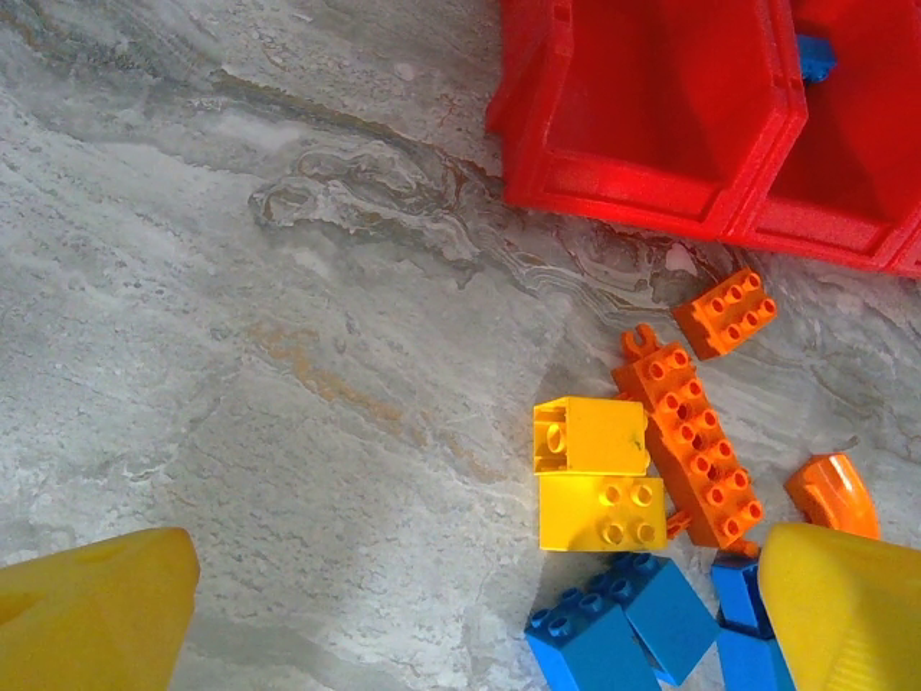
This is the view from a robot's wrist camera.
**Question:** Tapping the blue brick @ (583, 644) on its right side as the camera sees it: will that move the blue brick @ (583, 644) away from the orange brick @ (734, 310)?
a) no
b) yes
**Answer:** b)

**Question:** An arrow drawn on the photo from the orange brick @ (734, 310) to the yellow brick @ (583, 435) points which way horizontally, left or right?
a) left
b) right
**Answer:** a)

**Question:** In OpenGL-style texture coordinates with v = 0 at the bottom of the image, which has the greater v, the orange brick @ (734, 310) or the blue brick @ (583, 644)?
a) the blue brick
b) the orange brick
**Answer:** b)

**Question:** Suppose someone nudged the blue brick @ (583, 644) closer to the gripper. In the camera's view, would it shift right or left?
a) right
b) left
**Answer:** b)

**Question:** Would shifting the gripper slightly leftward, as seen by the camera, bring it nearer to the yellow brick @ (583, 435)?
a) no
b) yes
**Answer:** a)

